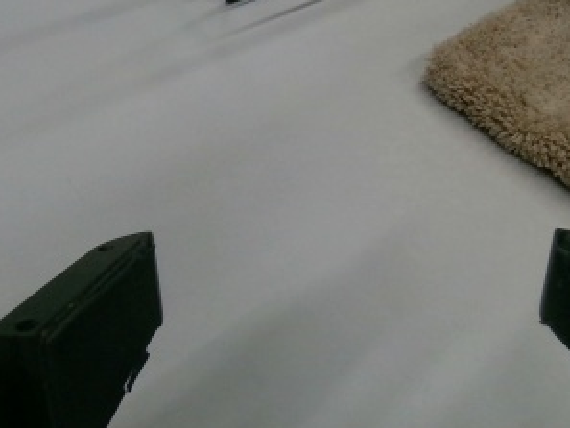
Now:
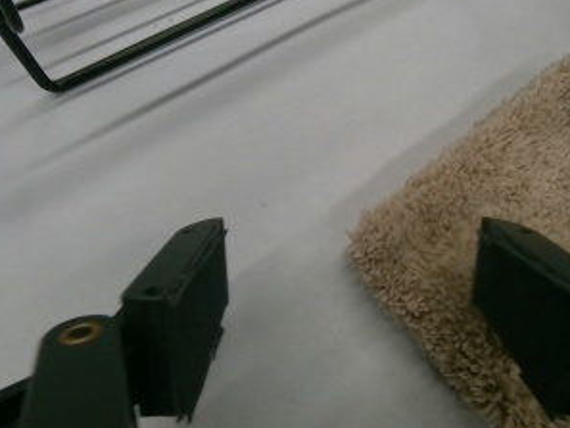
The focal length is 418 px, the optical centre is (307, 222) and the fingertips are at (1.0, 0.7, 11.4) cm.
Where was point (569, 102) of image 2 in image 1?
[548, 1]
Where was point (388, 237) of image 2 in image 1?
[451, 55]
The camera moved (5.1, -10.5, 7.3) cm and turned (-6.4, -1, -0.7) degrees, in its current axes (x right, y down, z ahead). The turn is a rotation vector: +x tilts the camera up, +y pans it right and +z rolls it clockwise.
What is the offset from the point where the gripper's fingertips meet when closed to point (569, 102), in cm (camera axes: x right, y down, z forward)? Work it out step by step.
In image 1: (548, 1)
Lens distortion: small
With the camera's turn undone = (548, 1) rotated by (6.4, 1, 0.7) degrees = (578, -62)
Disparity in y = -62 - 102 = -164 px
Pixels from centre = -62 - 222 = -284 px
Depth = (focal length * move down - pixels from centre * move ahead) / disparity = (418 * (-10.5) - (-284) * 7.3) / (-164) = (-4389 - (-2073.2)) / (-164) = -2315.8 / (-164) = 14.1 cm
Right of the camera = (x - centre x) * depth / focal length = (569 - 307) * 14.1 / 418 = 8.8 cm
Down from the camera = (y - centre y) * depth / focal length = (102 - 222) * 14.1 / 418 = -4.0 cm
Offset = (right, down, depth) - fingertips = (8.8, -4.0, 14.1) - (1.0, 0.7, 11.4) = (7.8, -4.7, 2.7) cm
Would closing now pinch that exact spot? no
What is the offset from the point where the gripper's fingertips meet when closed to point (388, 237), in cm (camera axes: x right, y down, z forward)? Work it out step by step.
In image 1: (451, 55)
Lens distortion: small
With the camera's turn undone = (451, 55) rotated by (6.4, 1, 0.7) degrees = (470, -1)
Disparity in y = -1 - 237 = -238 px
Pixels from centre = -1 - 222 = -223 px
Depth = (focal length * move down - pixels from centre * move ahead) / disparity = (418 * (-10.5) - (-223) * 7.3) / (-238) = (-4389 - (-1627.9)) / (-238) = -2761.1 / (-238) = 11.6 cm
Right of the camera = (x - centre x) * depth / focal length = (388 - 307) * 11.6 / 418 = 2.2 cm
Down from the camera = (y - centre y) * depth / focal length = (237 - 222) * 11.6 / 418 = 0.4 cm
Offset = (right, down, depth) - fingertips = (2.2, 0.4, 11.6) - (1.0, 0.7, 11.4) = (1.2, -0.3, 0.2) cm
Would closing now pinch that exact spot? yes
